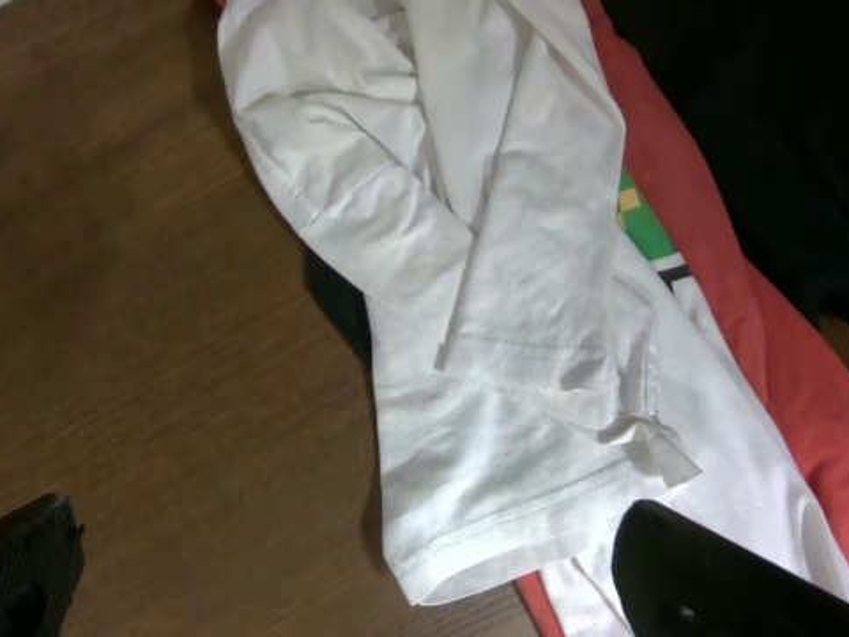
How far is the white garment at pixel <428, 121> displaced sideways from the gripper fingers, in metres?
0.037 m to the right.
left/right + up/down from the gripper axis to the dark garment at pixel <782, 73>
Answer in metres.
0.231 m to the right, 0.063 m up.
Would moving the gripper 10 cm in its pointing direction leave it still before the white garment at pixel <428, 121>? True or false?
True.
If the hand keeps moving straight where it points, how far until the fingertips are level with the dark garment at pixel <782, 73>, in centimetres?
26.0 cm.
